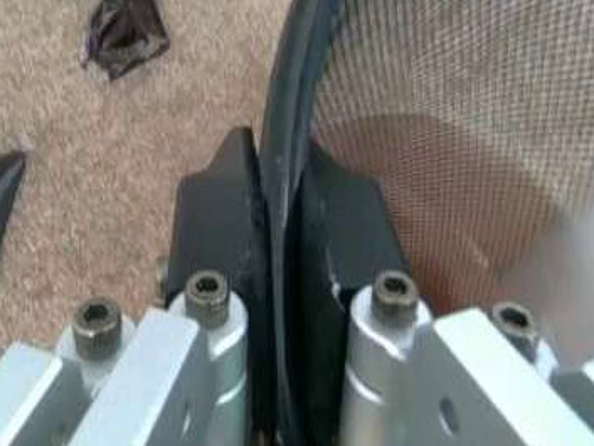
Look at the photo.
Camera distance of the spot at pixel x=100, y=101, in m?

It's 0.354 meters away.

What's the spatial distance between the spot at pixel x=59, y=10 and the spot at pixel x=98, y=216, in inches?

4.4 inches or so.

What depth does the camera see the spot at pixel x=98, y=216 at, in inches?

It's about 13.4 inches away.

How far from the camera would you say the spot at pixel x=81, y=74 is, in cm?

Maybe 35.1 centimeters.

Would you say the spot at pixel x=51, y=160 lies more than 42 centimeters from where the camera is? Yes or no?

no

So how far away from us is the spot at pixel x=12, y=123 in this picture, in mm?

Roughly 327 millimeters from the viewpoint.

